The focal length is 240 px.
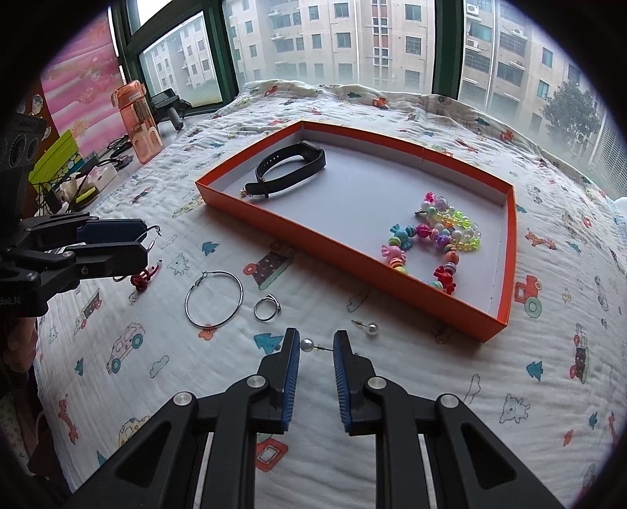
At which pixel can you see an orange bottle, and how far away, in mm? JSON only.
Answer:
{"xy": [138, 121], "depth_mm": 351}

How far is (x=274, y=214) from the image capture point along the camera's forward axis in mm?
173

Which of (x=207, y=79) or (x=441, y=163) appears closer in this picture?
(x=441, y=163)

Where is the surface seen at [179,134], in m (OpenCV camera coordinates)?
(-0.400, -0.404, 0.543)

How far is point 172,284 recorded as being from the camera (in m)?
0.182

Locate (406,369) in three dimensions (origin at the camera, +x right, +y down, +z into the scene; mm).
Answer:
(55, 59, 129)

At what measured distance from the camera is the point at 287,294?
16.7 cm

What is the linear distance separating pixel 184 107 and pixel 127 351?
85.0cm

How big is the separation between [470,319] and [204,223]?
245mm

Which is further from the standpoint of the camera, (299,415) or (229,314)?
(229,314)

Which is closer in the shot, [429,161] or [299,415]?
[299,415]

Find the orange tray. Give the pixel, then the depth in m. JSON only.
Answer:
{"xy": [333, 255], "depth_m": 0.166}

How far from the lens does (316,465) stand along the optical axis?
9.8 cm

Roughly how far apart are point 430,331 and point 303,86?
579 mm

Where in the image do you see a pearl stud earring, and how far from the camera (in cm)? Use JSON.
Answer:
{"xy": [307, 345], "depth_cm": 12.8}

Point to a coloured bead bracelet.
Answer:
(443, 231)

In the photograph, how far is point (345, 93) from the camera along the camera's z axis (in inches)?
16.88

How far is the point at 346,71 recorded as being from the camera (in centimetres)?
42.0

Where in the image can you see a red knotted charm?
(142, 278)

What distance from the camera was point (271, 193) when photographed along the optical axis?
23.7cm

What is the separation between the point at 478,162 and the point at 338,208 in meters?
0.244

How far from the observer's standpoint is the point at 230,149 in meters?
0.340

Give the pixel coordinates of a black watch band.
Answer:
(313,151)
